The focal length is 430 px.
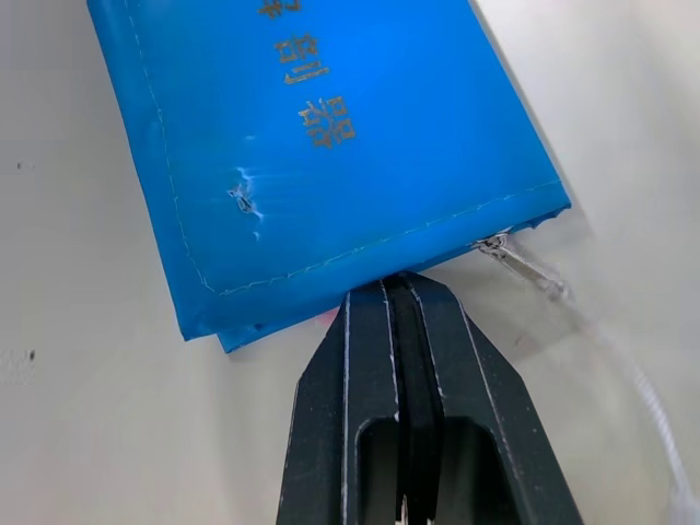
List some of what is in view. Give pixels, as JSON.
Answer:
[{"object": "white cord", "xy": [525, 269]}]

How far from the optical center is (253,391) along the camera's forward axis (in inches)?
4.07

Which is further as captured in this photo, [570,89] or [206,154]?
[570,89]

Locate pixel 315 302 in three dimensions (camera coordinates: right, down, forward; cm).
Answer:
(-0.7, 0.9, 8.9)

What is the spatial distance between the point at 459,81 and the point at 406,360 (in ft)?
0.22

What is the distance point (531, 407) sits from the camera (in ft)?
0.20

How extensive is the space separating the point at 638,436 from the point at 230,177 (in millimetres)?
112

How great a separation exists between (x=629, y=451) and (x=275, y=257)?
0.09 meters

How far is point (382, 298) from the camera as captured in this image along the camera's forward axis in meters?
0.09

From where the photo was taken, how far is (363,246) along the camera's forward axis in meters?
0.09

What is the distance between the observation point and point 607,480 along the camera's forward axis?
99mm

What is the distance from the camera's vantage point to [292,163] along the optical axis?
9.5cm

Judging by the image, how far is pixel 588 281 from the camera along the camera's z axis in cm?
10.7

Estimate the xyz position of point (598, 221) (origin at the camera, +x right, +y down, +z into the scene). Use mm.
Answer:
(64, -9, 109)

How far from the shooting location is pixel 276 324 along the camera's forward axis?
100mm

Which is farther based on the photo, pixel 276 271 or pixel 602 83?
pixel 602 83

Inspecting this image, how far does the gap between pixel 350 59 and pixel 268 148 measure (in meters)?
0.03

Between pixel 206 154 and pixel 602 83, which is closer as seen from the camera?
pixel 206 154
